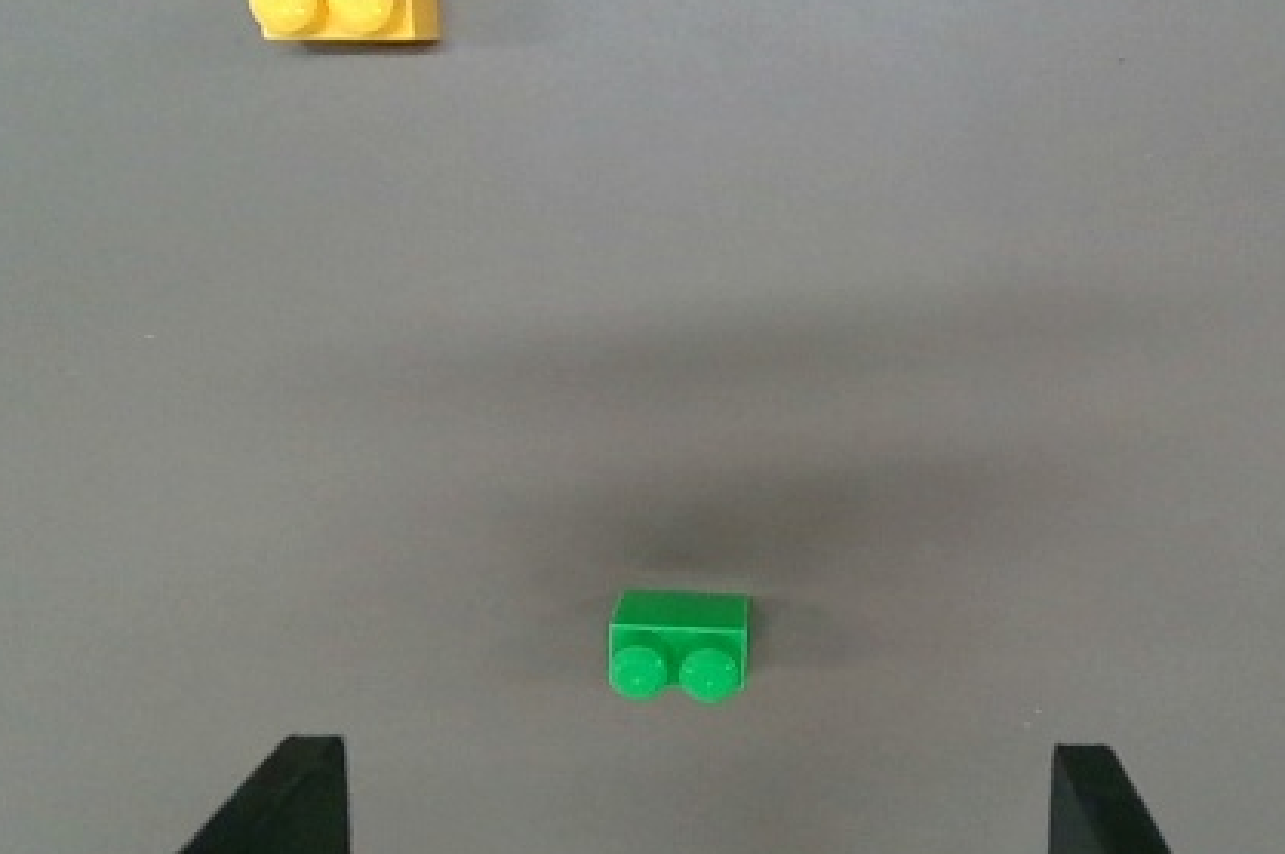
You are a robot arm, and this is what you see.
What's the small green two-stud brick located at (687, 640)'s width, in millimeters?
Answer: From the image, the width of the small green two-stud brick located at (687, 640) is estimated at 61 millimeters.
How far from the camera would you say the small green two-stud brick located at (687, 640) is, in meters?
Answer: The camera is separated from the small green two-stud brick located at (687, 640) by 0.537 meters.
